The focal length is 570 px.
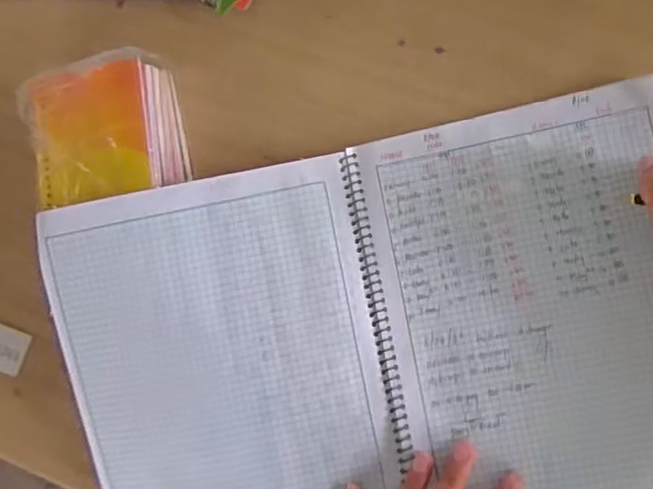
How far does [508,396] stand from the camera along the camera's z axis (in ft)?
1.21

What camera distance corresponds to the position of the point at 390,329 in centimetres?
38.9

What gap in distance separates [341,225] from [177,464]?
0.635 feet

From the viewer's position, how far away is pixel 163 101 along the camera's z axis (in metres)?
0.43

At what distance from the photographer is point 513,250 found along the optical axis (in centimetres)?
36.4

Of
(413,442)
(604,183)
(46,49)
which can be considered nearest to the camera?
(604,183)

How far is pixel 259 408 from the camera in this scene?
40.1 cm

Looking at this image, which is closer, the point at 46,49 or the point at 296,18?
the point at 296,18

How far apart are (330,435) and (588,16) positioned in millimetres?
333

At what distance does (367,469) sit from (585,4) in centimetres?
34.8

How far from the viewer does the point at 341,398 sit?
39.4 cm

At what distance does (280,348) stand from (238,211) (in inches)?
3.74

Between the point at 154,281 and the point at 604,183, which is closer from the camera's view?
the point at 604,183

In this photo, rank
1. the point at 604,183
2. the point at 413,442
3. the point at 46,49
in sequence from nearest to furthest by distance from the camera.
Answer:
the point at 604,183 < the point at 413,442 < the point at 46,49

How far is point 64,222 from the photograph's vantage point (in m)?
0.41

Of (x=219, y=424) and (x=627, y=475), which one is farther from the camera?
(x=219, y=424)

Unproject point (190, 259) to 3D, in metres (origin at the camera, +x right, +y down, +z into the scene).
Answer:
(-0.085, 0.007, 0.405)

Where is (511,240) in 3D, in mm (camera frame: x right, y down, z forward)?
(124, -3, 364)

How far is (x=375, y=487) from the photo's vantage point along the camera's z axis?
1.295 feet

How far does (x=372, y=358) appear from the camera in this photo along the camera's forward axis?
0.39m

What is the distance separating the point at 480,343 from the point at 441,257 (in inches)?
2.41

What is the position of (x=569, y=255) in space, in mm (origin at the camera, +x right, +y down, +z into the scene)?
(160, 8, 353)

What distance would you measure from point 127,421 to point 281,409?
4.26 inches
